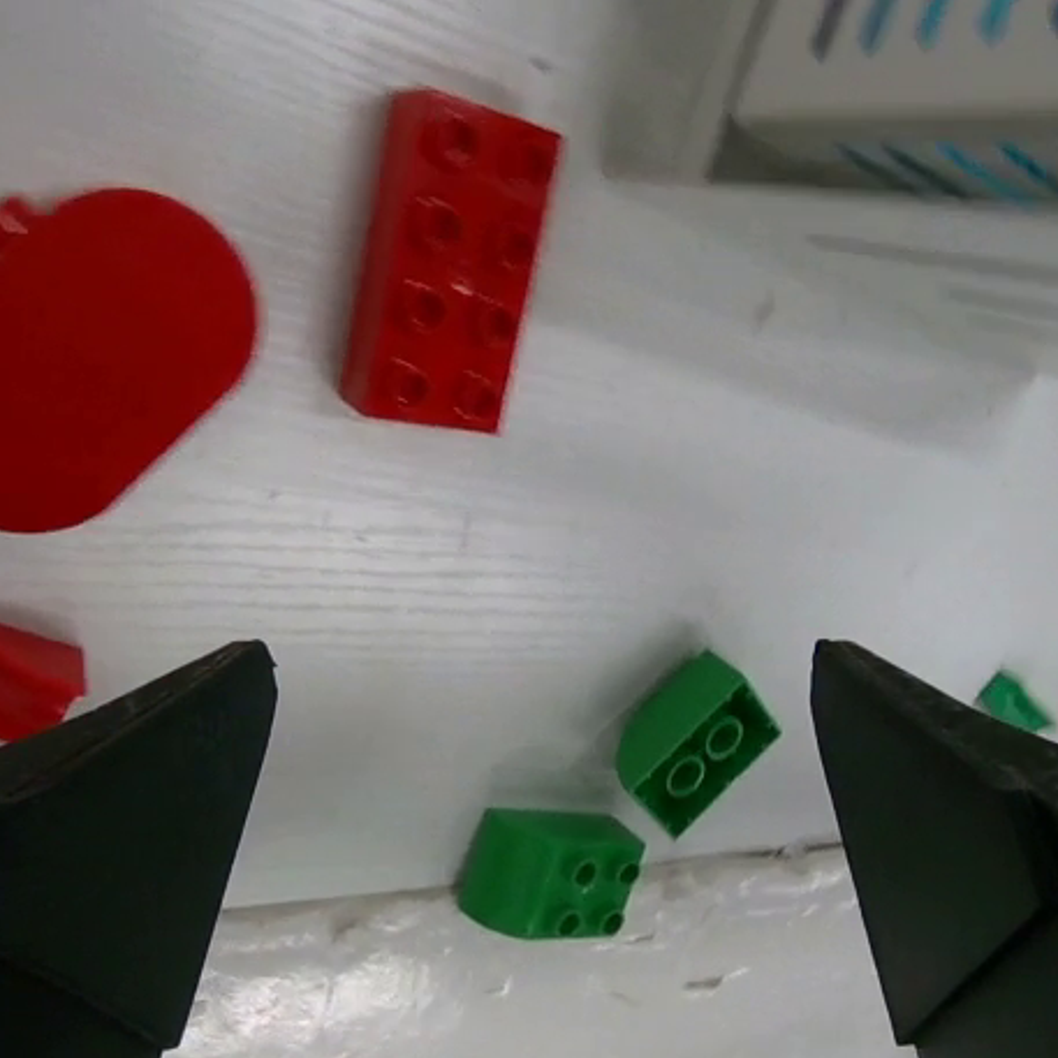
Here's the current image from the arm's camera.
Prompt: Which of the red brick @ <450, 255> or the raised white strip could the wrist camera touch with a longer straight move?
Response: the raised white strip

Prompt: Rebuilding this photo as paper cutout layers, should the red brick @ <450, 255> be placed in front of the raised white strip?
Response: yes

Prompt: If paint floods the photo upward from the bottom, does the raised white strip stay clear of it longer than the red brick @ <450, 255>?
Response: no

